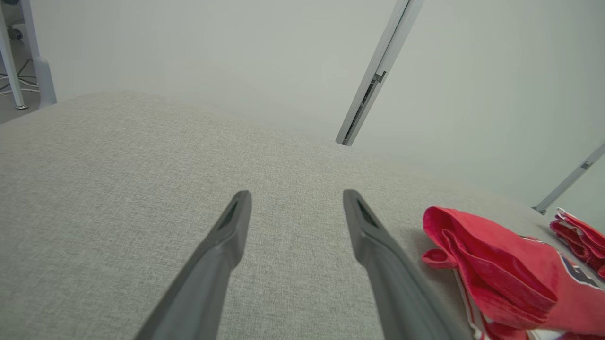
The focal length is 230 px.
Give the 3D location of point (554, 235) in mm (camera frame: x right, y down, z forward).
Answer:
(528, 112, 454)

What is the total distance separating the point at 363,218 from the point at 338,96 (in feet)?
2.459

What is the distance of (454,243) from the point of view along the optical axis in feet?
0.753

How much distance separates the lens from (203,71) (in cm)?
71.9

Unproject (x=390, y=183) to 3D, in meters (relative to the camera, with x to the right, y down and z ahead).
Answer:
(0.145, 0.004, 0.380)

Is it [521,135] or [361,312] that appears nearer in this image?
[361,312]

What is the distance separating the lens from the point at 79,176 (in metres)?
0.206

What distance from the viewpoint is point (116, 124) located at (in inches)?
11.57

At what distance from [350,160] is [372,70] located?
1.507 feet

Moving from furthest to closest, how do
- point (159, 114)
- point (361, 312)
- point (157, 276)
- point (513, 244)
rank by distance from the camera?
point (159, 114) → point (513, 244) → point (361, 312) → point (157, 276)

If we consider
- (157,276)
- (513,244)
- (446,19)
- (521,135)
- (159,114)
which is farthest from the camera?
(521,135)

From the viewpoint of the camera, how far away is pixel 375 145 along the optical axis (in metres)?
0.876

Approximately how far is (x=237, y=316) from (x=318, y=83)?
0.721 meters

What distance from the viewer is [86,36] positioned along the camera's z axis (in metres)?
0.654

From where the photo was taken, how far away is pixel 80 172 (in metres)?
0.210

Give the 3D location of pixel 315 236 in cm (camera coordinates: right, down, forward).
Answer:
(1.3, 5.5, 23.2)

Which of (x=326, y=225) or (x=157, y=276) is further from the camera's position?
(x=326, y=225)

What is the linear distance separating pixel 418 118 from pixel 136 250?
0.879 metres

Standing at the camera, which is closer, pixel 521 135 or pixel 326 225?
pixel 326 225

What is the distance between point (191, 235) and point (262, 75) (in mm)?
658

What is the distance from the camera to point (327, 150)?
1.399 ft

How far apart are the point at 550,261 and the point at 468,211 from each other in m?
0.165

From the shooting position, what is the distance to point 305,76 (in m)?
0.730
